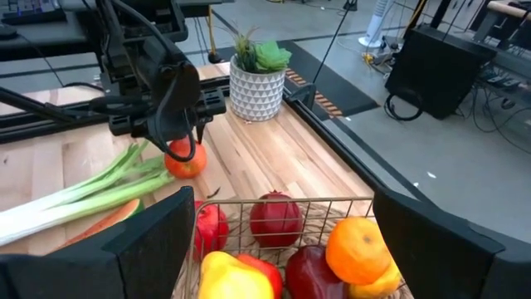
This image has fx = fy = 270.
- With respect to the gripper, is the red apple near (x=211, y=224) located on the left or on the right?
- Left
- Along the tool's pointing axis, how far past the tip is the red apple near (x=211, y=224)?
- 20.9 centimeters
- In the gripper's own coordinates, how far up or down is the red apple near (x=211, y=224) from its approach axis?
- 16.4 centimeters down
